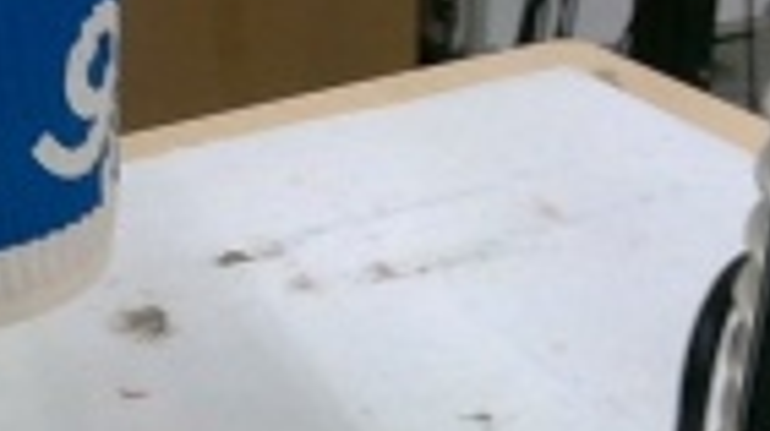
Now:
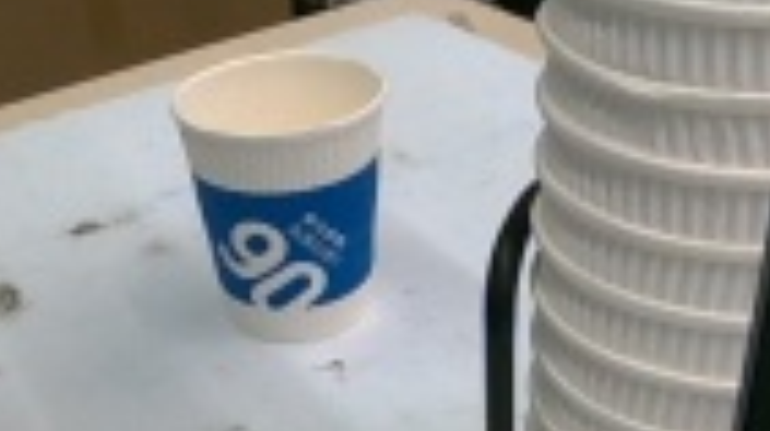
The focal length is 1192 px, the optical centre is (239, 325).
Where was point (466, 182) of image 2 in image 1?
[617, 242]
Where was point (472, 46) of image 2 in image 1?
[619, 102]
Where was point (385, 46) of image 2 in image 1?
[532, 97]
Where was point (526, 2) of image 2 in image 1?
[670, 60]
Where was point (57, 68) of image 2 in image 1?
[180, 90]
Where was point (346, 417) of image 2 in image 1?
out of view
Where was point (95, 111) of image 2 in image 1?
[241, 143]
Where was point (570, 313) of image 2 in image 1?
out of view
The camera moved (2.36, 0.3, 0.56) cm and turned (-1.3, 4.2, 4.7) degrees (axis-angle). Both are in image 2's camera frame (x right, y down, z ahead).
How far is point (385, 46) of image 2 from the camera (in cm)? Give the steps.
Match in image 1: (532, 97)
Lens distortion: small
Without the rotation = (532, 97) rotated by (1.3, -4.2, -4.7) degrees = (422, 53)
Shift in x = 422 - 385 = 37 px
Pixels from centre = 422 - 239 = 183 px
Depth = (focal length * move right - pixels from centre * move ahead) / shift = (1192 * 2.36 - 183 * 0.56) / 37 = (2813.12 - 102.48) / 37 = 2710.64 / 37 = 73.3 cm
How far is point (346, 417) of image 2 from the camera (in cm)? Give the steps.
Match in image 1: out of view, so can't triangulate
Depth by eye: about 41.5 cm
